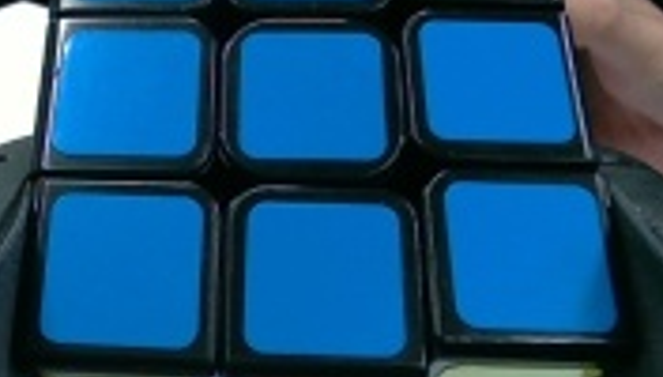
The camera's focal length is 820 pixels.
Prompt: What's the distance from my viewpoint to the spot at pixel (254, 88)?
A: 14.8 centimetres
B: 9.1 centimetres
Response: B: 9.1 centimetres

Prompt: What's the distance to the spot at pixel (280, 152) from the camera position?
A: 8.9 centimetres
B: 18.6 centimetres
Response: A: 8.9 centimetres

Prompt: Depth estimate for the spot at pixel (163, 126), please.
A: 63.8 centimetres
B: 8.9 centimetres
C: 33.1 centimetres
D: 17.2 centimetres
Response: B: 8.9 centimetres

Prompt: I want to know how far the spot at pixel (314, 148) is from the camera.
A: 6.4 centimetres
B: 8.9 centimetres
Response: B: 8.9 centimetres

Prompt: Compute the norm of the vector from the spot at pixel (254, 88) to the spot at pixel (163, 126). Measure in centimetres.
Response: 1.1 centimetres

